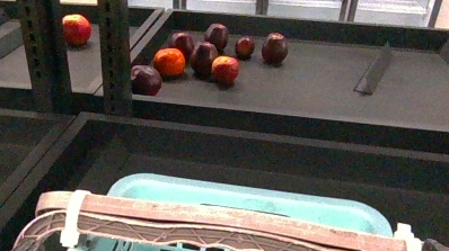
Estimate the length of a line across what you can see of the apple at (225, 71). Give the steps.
Actual span ≈ 8.1 cm
Opposite edges: (225, 56), (225, 86)
Apparent span = 86 − 56 = 30 px
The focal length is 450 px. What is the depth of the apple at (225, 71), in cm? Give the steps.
Depth = focal length × actual span / apparent span = 450 × 8.1 / 30 = 121.5 cm
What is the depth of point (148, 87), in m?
1.106
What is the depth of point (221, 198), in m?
0.482
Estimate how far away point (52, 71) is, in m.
0.896
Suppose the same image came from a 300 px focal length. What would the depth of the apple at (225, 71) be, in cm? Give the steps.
Depth = focal length × actual span / apparent span = 300 × 8.1 / 30 = 81.0 cm
